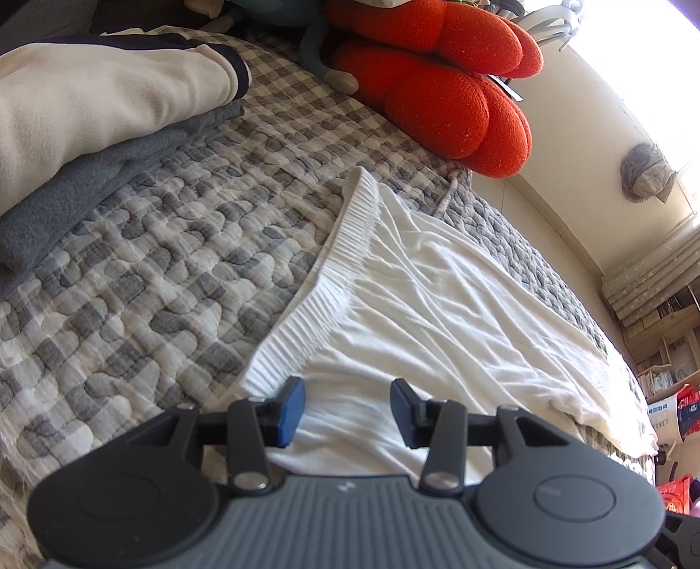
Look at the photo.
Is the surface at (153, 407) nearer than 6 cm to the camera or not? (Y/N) N.
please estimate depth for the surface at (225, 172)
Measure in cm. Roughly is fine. 23 cm.
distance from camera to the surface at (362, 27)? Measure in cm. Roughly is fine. 33 cm.
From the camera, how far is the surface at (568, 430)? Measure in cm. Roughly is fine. 23 cm.
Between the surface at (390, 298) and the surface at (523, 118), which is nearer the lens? The surface at (390, 298).
